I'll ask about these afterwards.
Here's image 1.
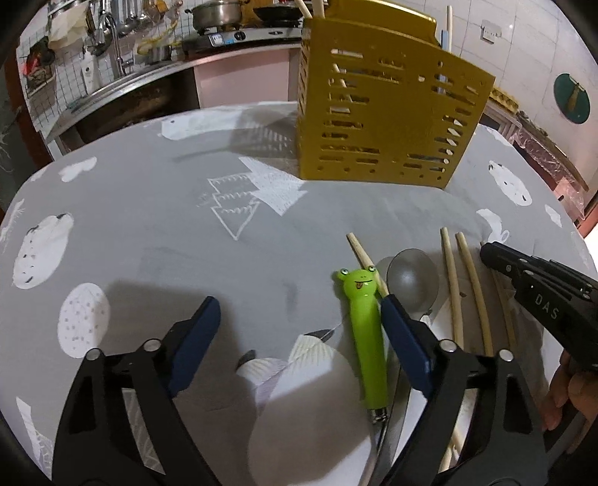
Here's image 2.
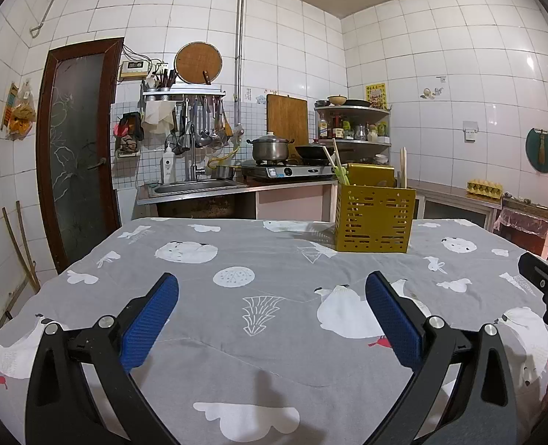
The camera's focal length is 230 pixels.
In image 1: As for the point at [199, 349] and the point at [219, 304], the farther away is the point at [219, 304].
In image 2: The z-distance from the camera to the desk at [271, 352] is 19.6 cm.
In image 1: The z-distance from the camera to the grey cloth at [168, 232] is 14.6 cm.
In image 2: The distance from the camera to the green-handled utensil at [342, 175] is 38.5 cm.
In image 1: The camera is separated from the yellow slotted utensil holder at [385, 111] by 13.8 cm.
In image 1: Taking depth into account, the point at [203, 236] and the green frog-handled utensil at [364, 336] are 11.7 cm apart.
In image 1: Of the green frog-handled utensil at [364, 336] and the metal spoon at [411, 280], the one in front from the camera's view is the green frog-handled utensil.
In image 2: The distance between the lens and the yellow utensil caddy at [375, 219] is 39.8 cm.
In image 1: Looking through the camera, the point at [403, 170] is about 18.2 cm away.
